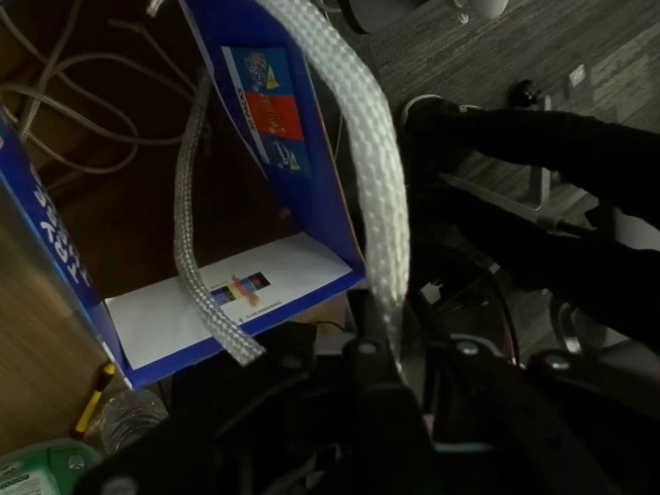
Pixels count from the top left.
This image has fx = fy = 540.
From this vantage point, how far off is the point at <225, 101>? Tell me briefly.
Approximately 0.351 m.
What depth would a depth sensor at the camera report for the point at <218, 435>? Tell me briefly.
It's roughly 0.094 m from the lens.
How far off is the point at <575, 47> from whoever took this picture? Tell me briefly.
It's roughly 1.688 m from the lens.
